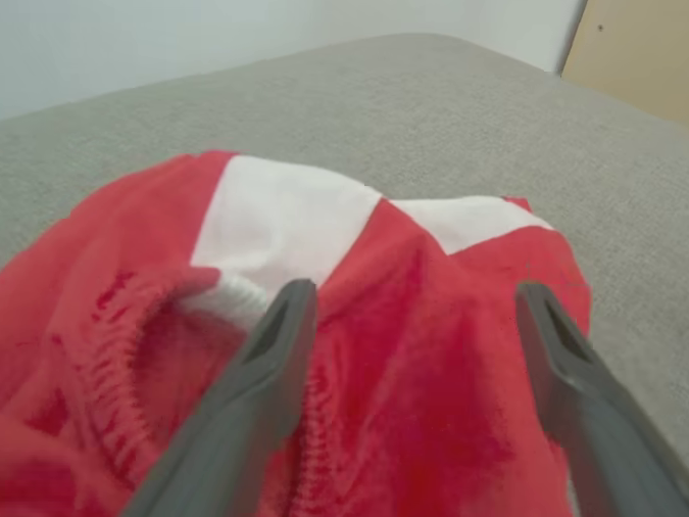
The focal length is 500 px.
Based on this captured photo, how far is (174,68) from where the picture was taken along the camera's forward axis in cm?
52.5

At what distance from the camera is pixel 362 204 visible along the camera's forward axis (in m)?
0.14

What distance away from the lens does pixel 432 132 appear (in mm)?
323

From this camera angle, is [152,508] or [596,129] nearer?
[152,508]

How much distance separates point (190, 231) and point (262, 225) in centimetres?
1.8

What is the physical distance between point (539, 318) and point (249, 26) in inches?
22.10

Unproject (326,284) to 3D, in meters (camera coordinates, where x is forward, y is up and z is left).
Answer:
(0.129, -0.007, 0.004)

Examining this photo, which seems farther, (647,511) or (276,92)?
(276,92)

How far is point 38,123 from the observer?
26.9 centimetres

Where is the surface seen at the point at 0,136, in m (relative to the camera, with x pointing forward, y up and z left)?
(0.251, 0.058, 0.163)

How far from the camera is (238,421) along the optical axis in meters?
0.08

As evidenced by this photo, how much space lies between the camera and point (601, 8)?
0.99 metres

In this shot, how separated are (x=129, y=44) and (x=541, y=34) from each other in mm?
852

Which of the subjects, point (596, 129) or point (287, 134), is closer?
point (287, 134)

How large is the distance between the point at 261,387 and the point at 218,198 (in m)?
0.07

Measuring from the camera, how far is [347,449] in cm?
12.2

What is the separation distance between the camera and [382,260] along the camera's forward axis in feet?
0.43

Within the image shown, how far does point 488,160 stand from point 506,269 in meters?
0.17

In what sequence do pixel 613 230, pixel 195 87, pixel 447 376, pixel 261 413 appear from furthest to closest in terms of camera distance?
pixel 195 87 → pixel 613 230 → pixel 447 376 → pixel 261 413

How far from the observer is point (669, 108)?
97.0cm

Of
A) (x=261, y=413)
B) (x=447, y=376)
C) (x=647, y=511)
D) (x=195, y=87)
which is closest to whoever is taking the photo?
(x=647, y=511)

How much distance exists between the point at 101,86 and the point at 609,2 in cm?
98.0

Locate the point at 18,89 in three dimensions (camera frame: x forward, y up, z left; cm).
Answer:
(44.0, 14.1, 27.0)
